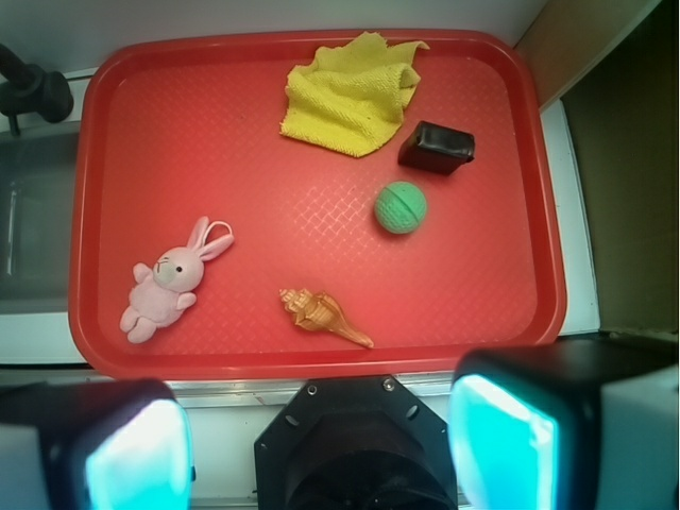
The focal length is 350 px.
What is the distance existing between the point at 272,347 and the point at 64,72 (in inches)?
12.99

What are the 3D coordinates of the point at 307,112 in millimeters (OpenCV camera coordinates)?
(-13, -129, 302)

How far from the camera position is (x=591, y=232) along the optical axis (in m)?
0.303

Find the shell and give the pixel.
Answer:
[324, 317]

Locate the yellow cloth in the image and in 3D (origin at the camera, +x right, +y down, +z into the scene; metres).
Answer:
[351,97], at (0.025, -0.143, 0.305)

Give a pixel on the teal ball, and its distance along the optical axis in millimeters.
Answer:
[401,207], 272 millimeters

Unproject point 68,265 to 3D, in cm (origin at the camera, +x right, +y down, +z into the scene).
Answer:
(-22.1, 0.4, 29.2)

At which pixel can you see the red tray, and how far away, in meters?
(106,128), 0.302 meters

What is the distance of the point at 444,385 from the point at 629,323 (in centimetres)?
16.4

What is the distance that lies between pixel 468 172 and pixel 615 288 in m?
0.161

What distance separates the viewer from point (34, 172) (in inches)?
11.79

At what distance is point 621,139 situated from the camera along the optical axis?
0.854 ft

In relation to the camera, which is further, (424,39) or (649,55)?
(424,39)

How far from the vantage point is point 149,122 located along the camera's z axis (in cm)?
30.4

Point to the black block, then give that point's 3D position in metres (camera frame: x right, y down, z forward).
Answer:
[436,147], at (0.090, -0.090, 0.277)

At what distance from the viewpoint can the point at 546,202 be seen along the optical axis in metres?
0.291

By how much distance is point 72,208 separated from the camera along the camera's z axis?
0.974 ft

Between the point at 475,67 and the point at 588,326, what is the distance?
10.20 inches

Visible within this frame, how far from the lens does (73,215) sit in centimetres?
28.0

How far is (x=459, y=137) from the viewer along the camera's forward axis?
27.9 centimetres

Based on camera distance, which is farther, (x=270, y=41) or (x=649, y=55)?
(x=270, y=41)

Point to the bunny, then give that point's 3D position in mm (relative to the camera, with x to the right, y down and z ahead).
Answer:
(168, 282), at (-117, 17, 263)
